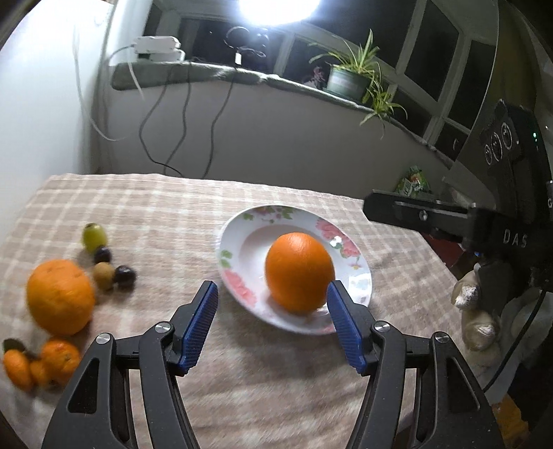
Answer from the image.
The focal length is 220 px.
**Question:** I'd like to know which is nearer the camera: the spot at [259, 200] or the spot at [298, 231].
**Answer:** the spot at [298, 231]

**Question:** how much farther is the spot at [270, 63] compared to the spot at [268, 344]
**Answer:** 38.9 cm

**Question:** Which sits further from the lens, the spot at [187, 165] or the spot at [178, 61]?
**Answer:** the spot at [187, 165]

